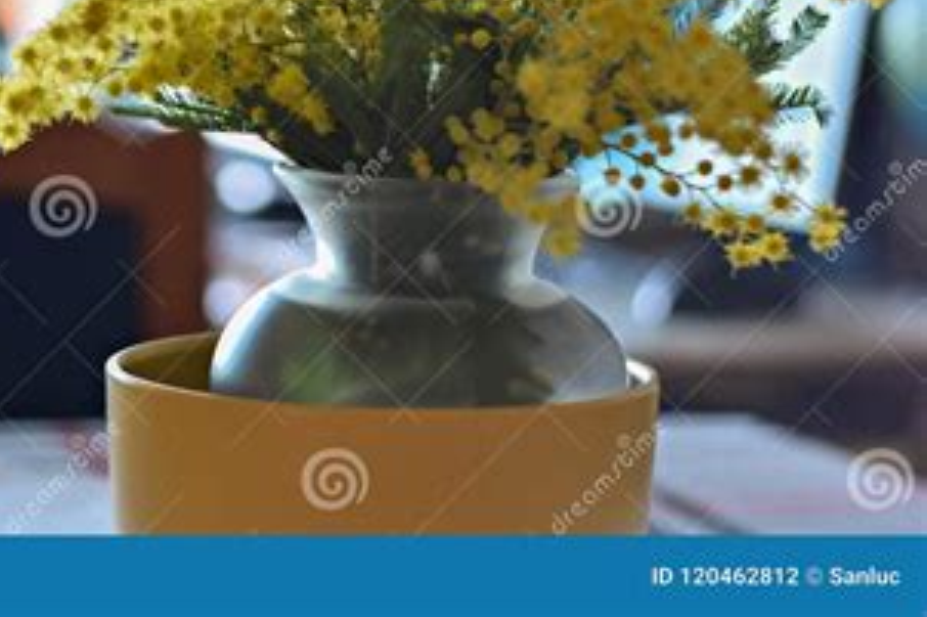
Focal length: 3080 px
The z-distance from the camera to the vase rim at column 415, row 182 is 113.1 cm.
The yellow pot rim at column 204, row 339 appears at a camera distance of 124.9 cm.
From the lens, the yellow bowl at column 366, row 458 is about 110.7 cm away.
